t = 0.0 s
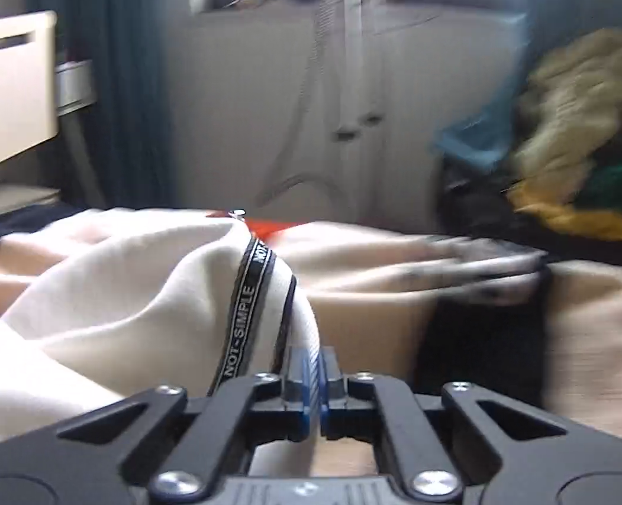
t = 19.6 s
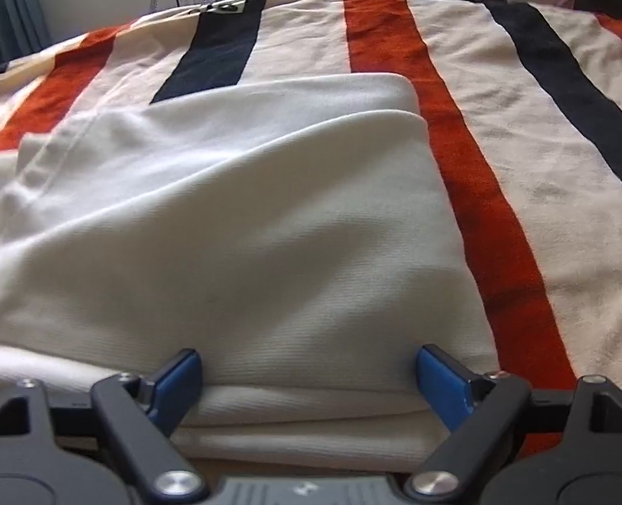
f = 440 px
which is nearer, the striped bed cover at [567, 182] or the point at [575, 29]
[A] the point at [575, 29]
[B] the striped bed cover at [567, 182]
B
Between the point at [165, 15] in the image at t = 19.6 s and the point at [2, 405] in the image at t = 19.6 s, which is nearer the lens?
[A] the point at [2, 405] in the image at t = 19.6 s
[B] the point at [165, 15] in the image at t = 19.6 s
A
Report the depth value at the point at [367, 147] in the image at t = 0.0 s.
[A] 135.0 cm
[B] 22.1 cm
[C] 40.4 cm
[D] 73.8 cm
A
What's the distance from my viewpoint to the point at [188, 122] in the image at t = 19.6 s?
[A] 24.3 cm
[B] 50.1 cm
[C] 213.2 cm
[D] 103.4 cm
A
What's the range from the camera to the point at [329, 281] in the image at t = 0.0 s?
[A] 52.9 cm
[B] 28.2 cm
B
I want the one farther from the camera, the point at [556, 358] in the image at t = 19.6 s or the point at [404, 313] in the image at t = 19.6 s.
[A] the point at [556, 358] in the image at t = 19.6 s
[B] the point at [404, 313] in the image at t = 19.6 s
A
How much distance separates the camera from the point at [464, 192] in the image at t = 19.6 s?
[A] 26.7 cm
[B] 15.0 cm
A
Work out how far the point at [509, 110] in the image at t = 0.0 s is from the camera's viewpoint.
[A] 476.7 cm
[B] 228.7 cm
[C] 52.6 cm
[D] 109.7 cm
D
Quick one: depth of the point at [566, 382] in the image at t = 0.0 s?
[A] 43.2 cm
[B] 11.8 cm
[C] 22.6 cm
C
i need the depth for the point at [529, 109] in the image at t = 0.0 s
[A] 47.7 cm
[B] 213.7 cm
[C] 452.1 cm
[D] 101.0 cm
D
